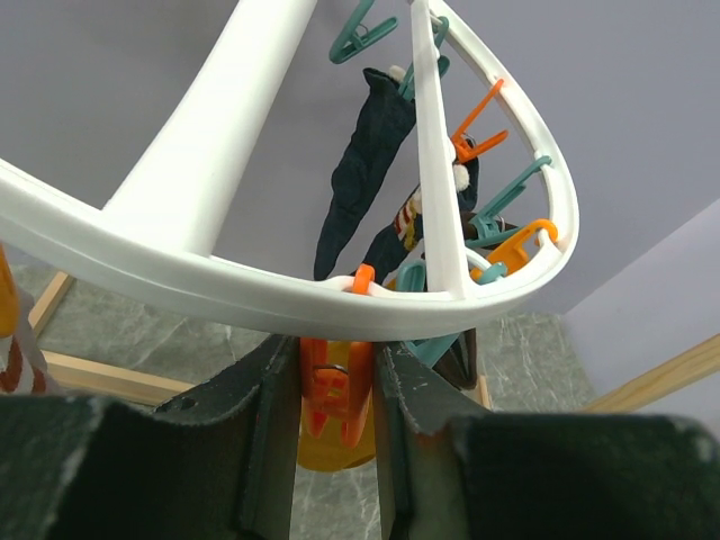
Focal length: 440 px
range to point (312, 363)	12 cm.
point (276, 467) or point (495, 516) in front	Point (495, 516).
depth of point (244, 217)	56 cm.
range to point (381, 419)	9 cm.
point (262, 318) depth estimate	10 cm.
